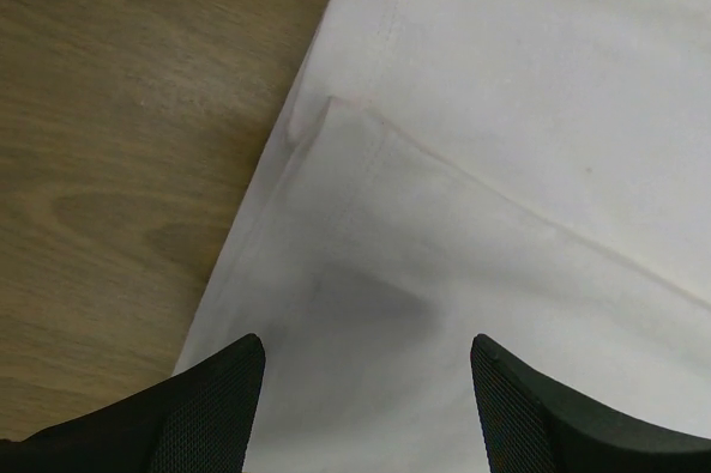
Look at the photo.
The left/right gap between the gripper fingers and the white cloth at (606, 111) measures 8.1 cm to the right.
The approach depth from the fingertips to the white cloth at (606, 111) is about 6.4 cm.
